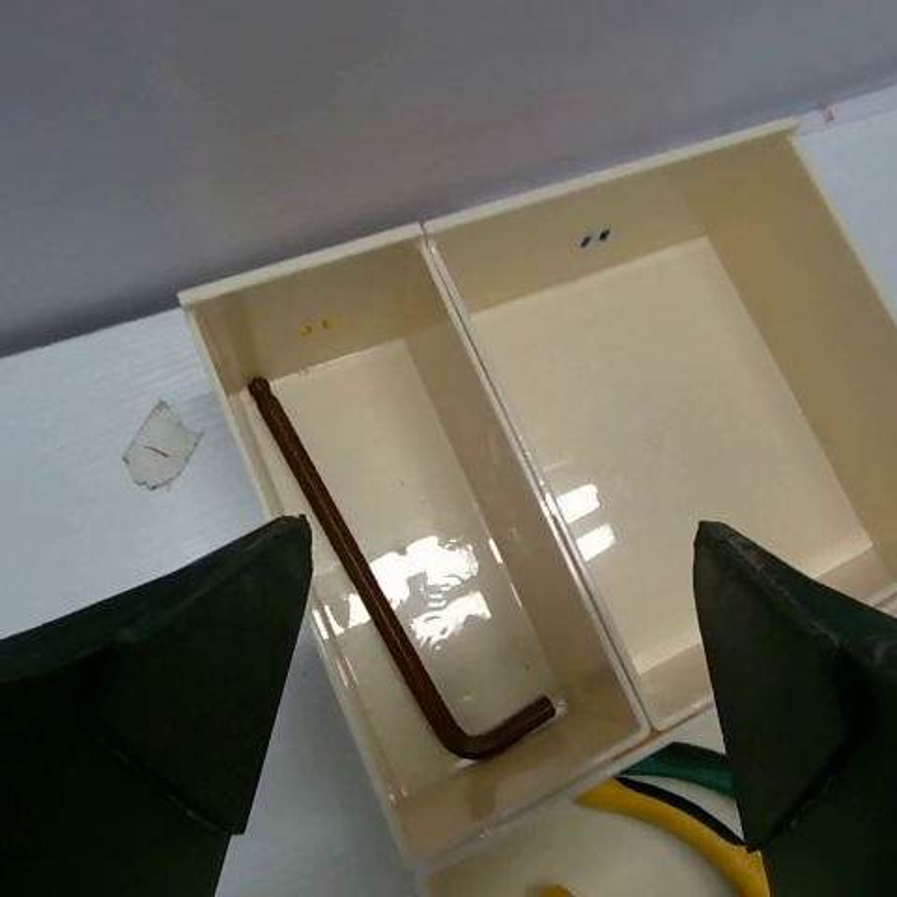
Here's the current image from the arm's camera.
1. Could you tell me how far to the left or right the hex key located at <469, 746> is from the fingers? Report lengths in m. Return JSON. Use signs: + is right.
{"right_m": -0.014}
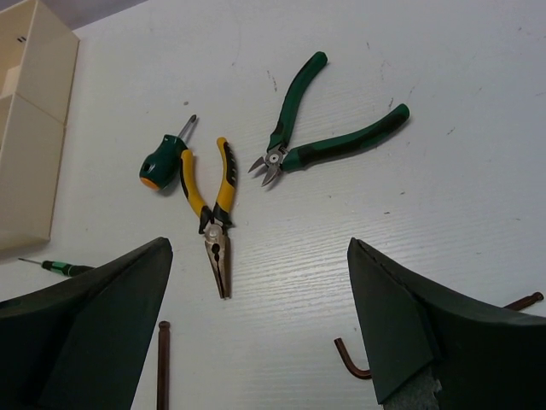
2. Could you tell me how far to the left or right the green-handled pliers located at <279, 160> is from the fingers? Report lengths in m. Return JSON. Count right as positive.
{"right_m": 0.011}
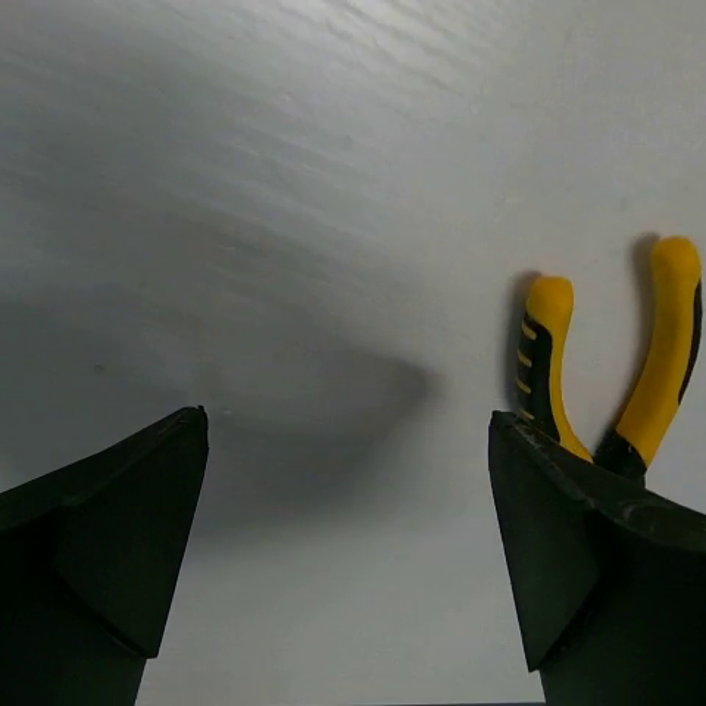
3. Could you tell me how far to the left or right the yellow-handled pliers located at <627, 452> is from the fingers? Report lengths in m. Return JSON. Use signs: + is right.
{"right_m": 0.095}
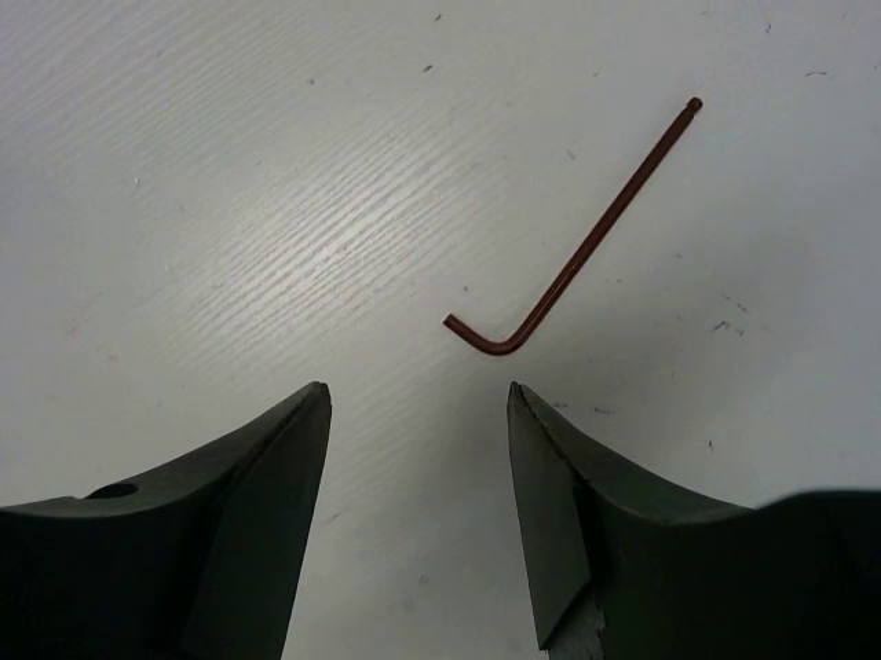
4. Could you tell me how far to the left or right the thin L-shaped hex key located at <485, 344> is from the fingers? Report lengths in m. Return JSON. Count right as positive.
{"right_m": 0.026}
